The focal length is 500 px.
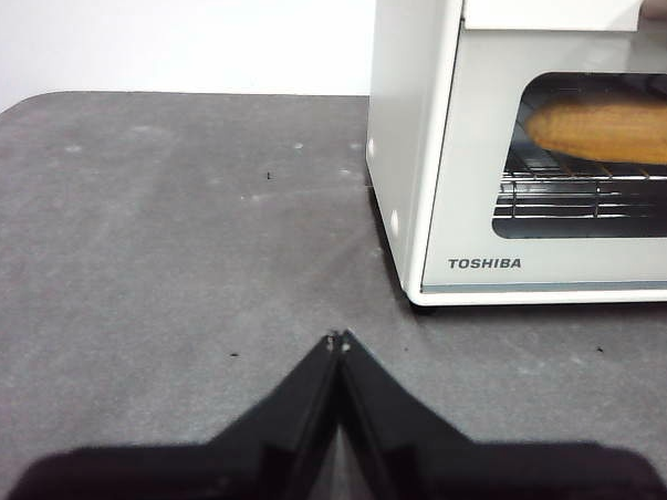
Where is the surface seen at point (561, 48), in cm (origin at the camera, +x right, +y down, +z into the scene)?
(9.7, -8.6, 21.4)

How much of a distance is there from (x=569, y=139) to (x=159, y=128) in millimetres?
474

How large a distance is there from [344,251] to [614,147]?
0.630 ft

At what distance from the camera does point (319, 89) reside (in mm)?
721

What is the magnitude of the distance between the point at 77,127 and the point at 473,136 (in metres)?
0.509

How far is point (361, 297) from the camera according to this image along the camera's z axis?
0.334 m

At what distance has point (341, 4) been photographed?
0.664 m

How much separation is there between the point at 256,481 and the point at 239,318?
268mm

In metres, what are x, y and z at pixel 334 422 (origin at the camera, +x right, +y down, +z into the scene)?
(0.000, 0.038, 0.111)

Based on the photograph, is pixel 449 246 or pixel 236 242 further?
pixel 236 242

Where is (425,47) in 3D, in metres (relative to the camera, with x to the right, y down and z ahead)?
(0.043, -0.095, 0.234)

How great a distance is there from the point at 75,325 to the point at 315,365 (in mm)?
249

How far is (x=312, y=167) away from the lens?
0.507m

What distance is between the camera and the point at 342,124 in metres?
0.613

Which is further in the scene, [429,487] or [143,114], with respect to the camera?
[143,114]

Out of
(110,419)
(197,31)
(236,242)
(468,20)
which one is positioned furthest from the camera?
(197,31)

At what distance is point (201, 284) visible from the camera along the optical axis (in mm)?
341

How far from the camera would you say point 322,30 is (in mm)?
679

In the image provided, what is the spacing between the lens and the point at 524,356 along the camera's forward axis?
0.291 metres

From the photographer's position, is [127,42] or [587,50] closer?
[587,50]

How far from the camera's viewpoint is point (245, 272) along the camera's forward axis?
1.163 feet

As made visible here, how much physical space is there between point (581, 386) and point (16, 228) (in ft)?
1.349

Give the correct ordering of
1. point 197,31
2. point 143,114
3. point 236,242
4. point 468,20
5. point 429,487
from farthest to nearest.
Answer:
point 197,31, point 143,114, point 236,242, point 468,20, point 429,487
